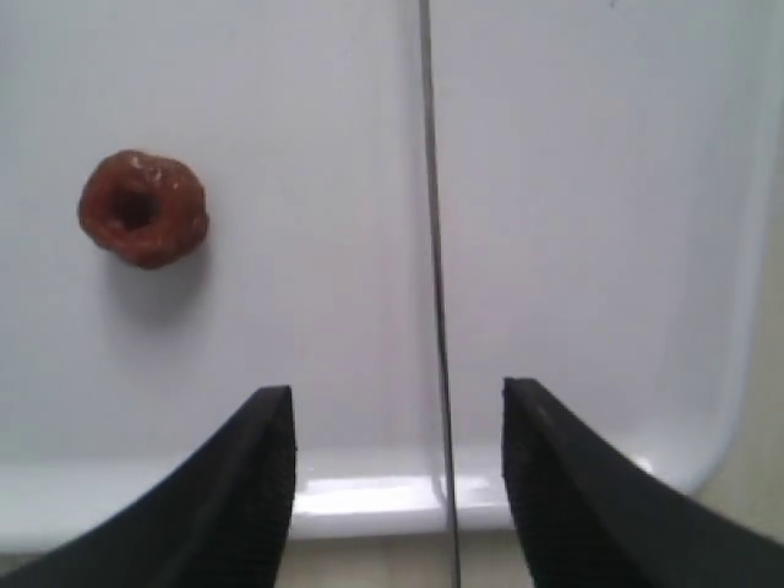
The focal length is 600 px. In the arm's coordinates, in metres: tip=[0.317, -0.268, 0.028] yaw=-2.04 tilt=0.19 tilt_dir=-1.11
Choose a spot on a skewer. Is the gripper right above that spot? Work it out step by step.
Skewer: at (436, 245)
Spot straight below the gripper: (380, 364)
Error right in the image: about 0.014 m
Error up in the image: about 0.030 m
Image right, in the arm's axes = (cos(yaw), sin(yaw)) = (cos(-2.04), sin(-2.04)) = (-0.452, -0.892)
Image up, in the arm's axes = (-sin(yaw), cos(yaw)) = (0.892, -0.452)
Move = error right * image right + error up * image up = 0.014 * (-0.452, -0.892) + 0.030 * (0.892, -0.452) = (0.020, -0.026) m
Goal = tip + move = (0.317, -0.268) + (0.020, -0.026) = (0.337, -0.294) m
Distance to move = sqrt(0.020^2 + (-0.026)^2) = 0.033 m
Lined up (within 0.02 m)? 0.033 >= 0.02, so no
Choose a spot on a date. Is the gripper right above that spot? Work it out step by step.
Date: at (142, 208)
Spot straight below the gripper: (380, 364)
Error right in the image: about -0.050 m
Error up in the image: about 0.042 m
Image right, in the arm's axes = (cos(yaw), sin(yaw)) = (cos(-2.04), sin(-2.04)) = (-0.452, -0.892)
Image up, in the arm's axes = (-sin(yaw), cos(yaw)) = (0.892, -0.452)
Move = error right * image right + error up * image up = -0.050 * (-0.452, -0.892) + 0.042 * (0.892, -0.452) = (0.060, 0.026) m
Goal = tip + move = (0.317, -0.268) + (0.060, 0.026) = (0.377, -0.242) m
Distance to move = sqrt(0.060^2 + 0.026^2) = 0.065 m
Lined up (within 0.02 m)? 0.065 >= 0.02, so no
